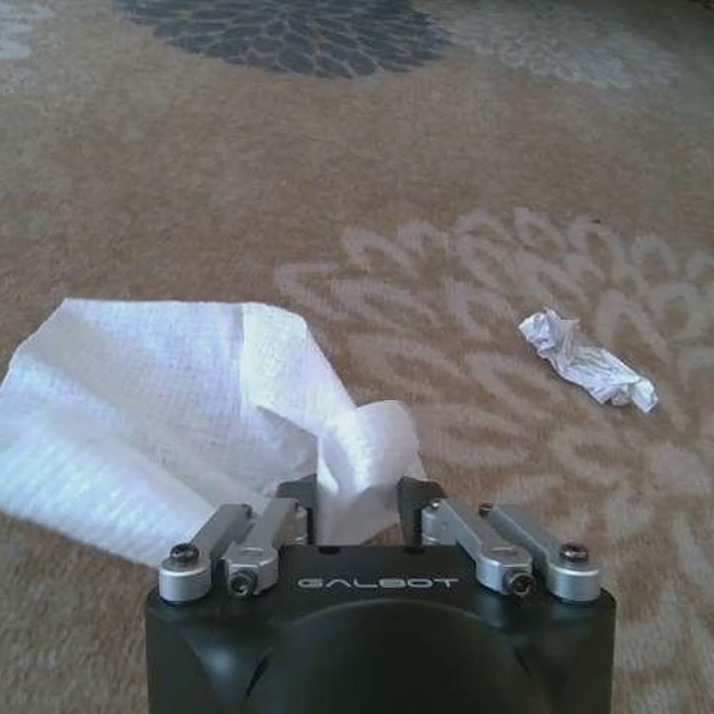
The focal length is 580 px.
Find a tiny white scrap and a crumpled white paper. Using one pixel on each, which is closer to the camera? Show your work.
Tiny white scrap: at (586, 362), depth ≈ 30.1 cm
Crumpled white paper: at (180, 417), depth ≈ 23.4 cm
Depths: 23.4 < 30.1
Closer: crumpled white paper
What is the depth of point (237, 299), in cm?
30.8
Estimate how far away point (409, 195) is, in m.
0.41
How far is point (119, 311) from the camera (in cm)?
25.4
